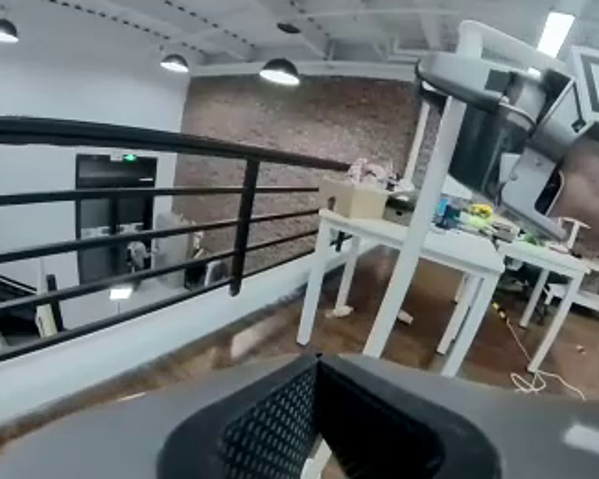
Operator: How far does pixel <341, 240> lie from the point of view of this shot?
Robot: Around 2.81 metres
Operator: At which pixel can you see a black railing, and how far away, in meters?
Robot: <94, 133>, 0.76 metres
